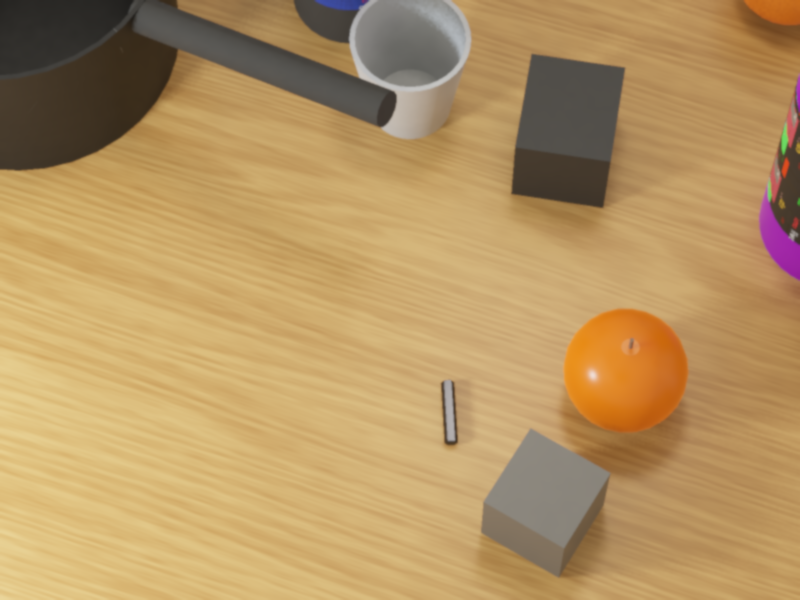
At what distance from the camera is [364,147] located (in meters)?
1.46

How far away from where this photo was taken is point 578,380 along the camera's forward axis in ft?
4.38

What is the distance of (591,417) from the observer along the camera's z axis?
134.5 cm

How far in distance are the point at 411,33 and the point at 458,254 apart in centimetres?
14.1

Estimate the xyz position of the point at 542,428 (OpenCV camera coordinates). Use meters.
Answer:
(0.084, 0.076, 1.377)

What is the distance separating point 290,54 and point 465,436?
245 millimetres

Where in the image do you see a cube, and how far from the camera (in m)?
[544, 502], 1.303 m

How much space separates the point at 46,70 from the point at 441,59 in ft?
0.83

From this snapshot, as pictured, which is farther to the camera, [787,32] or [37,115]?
[787,32]

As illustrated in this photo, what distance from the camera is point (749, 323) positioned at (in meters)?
1.41

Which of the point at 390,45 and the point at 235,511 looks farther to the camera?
the point at 390,45

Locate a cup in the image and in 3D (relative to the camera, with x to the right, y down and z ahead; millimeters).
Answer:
(412, 58), at (8, -151, 1467)

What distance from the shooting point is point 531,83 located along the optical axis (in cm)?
140.7

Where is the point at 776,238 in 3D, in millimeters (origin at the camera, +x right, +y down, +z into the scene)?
(225, -37, 1402)

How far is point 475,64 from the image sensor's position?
1483 mm

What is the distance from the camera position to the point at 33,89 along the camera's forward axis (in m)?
1.36

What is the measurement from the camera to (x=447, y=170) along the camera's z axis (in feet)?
4.76

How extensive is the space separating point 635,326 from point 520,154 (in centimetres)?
13.4

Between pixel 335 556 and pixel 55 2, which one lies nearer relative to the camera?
pixel 335 556
